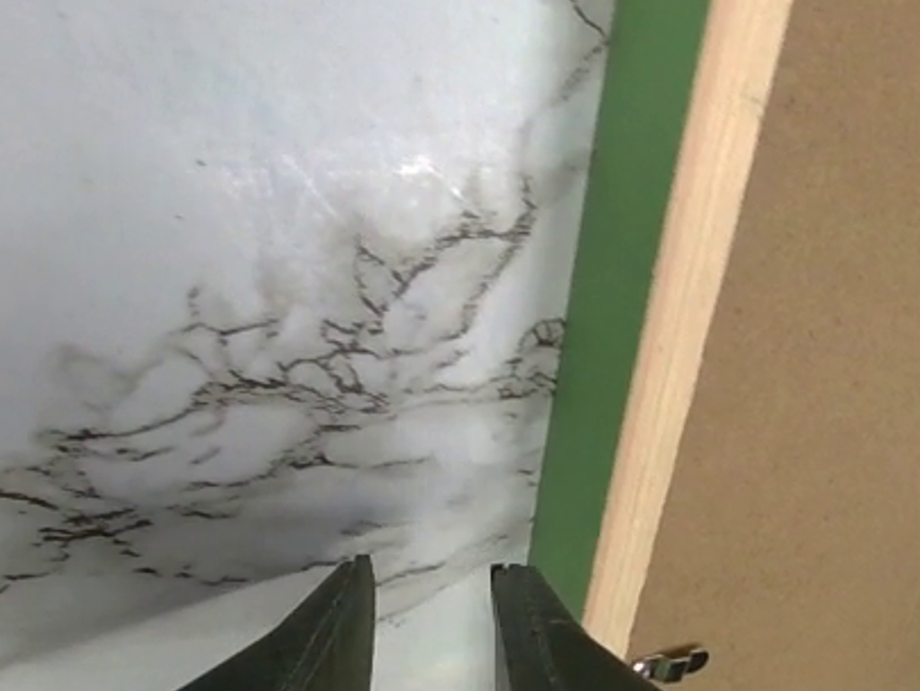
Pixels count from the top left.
### What's the approach-axis offset to the small metal clip at (666,667) from the fingertips in millimeters?
around 18 millimeters

### Left/right offset of the small metal clip at (666,667) with respect to the end effector in millimeters?
right 51 millimeters

